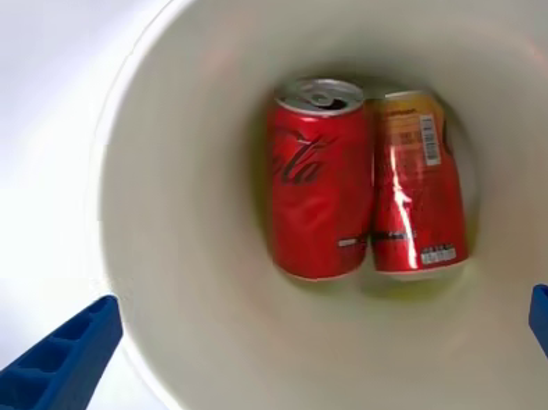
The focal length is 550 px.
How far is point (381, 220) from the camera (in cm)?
35.8
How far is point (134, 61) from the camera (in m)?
0.20
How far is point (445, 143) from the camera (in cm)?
36.8
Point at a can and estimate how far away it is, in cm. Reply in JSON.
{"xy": [320, 149], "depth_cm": 31.8}
